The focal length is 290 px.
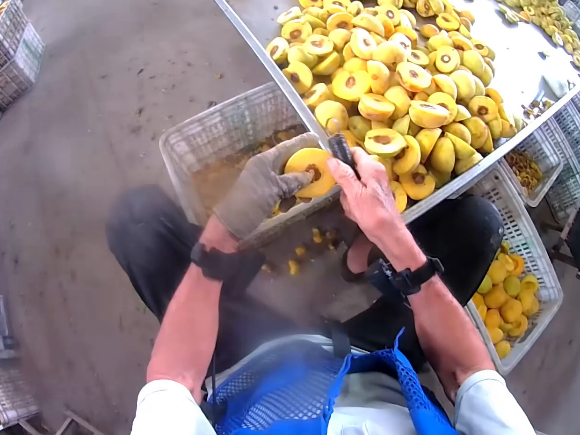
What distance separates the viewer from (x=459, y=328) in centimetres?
30.1

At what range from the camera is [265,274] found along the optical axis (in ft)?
2.88

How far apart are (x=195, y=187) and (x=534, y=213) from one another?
1.27 meters

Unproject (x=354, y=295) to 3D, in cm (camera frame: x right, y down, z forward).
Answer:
(19.6, 24.1, 84.6)

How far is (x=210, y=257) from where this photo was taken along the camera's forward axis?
346 mm

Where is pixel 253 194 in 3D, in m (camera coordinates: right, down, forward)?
(-0.043, -0.027, 0.338)

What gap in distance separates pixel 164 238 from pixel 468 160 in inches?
21.70

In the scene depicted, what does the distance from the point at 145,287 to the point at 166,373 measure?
14.1 centimetres

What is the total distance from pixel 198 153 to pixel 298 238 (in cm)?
40.5

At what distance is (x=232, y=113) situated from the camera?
29.43 inches

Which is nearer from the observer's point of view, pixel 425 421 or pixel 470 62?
pixel 425 421

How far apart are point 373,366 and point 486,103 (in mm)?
565

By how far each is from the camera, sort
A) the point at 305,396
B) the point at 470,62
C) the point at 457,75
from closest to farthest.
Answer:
the point at 305,396 → the point at 457,75 → the point at 470,62

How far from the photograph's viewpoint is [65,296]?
0.80 meters

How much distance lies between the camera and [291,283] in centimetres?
84.8

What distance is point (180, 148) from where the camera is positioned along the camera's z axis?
76.3 centimetres

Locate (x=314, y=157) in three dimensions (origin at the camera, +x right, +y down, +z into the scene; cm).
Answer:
(3.2, -7.9, 37.2)

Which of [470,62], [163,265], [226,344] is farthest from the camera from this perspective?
[470,62]

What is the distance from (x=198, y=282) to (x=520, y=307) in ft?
2.90

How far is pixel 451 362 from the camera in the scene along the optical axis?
302 mm

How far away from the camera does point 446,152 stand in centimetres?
44.6

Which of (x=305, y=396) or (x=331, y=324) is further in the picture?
(x=331, y=324)

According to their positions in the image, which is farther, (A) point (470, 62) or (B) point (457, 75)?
(A) point (470, 62)
